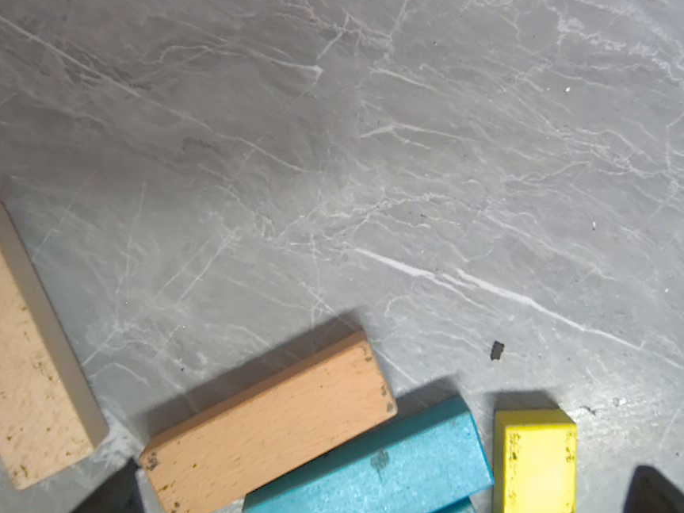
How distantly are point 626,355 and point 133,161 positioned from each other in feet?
0.682

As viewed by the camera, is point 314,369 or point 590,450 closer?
point 314,369

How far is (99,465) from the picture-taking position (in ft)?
0.712

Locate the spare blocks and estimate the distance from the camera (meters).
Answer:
(368, 495), 0.205 meters

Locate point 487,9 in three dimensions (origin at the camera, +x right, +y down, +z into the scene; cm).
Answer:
(5.8, -9.1, 19.7)

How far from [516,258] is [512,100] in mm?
59

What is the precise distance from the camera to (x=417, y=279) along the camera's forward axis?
0.210 m

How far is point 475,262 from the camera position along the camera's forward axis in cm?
20.9

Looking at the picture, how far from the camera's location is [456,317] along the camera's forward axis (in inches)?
8.36

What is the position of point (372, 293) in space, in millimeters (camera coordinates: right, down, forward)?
(13, 13, 210)

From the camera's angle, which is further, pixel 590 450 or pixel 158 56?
pixel 590 450

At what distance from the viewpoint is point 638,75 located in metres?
0.201

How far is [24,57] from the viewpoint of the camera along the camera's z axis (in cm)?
19.8

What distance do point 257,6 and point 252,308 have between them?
0.107 metres

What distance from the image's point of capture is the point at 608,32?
19.8cm

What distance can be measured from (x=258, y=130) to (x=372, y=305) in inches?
3.02

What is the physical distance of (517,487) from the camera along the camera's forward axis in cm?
20.7
